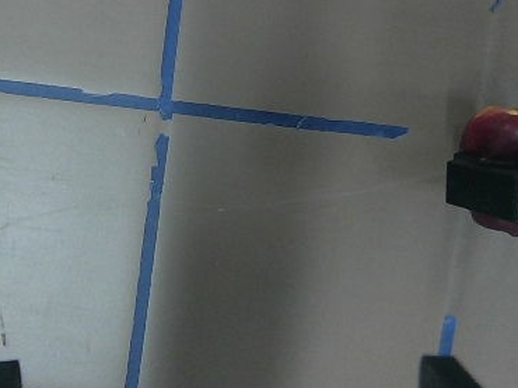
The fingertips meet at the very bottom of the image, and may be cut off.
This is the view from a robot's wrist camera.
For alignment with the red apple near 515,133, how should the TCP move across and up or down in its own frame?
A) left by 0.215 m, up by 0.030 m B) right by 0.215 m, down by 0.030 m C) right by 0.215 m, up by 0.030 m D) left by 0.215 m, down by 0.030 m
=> C)
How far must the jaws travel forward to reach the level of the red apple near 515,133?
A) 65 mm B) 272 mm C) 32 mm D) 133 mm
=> B)
